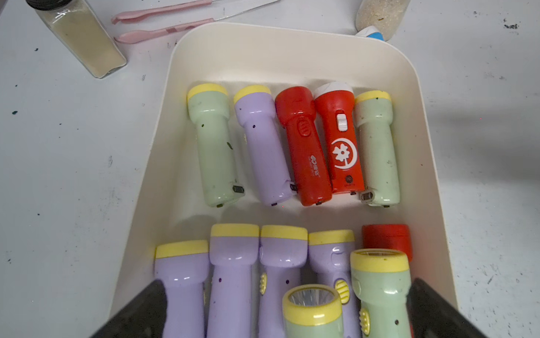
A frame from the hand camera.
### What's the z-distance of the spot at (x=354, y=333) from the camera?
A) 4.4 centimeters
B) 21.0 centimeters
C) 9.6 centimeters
B

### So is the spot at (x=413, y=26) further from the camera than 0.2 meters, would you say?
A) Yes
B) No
A

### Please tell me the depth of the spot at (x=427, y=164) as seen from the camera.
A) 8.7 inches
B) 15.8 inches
A

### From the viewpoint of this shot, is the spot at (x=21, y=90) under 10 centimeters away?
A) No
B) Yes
A

